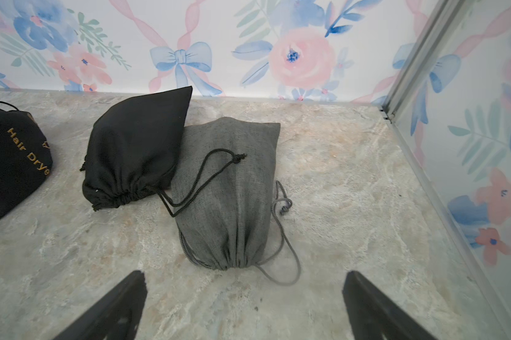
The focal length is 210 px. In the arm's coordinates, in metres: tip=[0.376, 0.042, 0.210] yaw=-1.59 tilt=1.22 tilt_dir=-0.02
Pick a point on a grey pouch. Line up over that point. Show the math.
Grey pouch: at (230, 197)
Spot straight below the gripper: (247, 337)
Gap right in the image ≈ -0.026 m
Gap up in the image ≈ 0.135 m
Image right, in the arm's axes = (cos(yaw), sin(yaw)) = (cos(-1.59), sin(-1.59)) = (-0.019, -1.000)
Image up, in the arm's axes = (-sin(yaw), cos(yaw)) = (1.000, -0.019)
Move = gap right · image right + gap up · image up = -0.026 · (-0.019, -1.000) + 0.135 · (1.000, -0.019) = (0.135, 0.023) m
Goal = tip + move = (0.376, 0.042) + (0.135, 0.023) = (0.511, 0.065) m
Distance to move = √(0.135² + 0.023²) = 0.137 m
Lined up to begin with (within 0.02 m)? 0.137 ≥ 0.02, so no
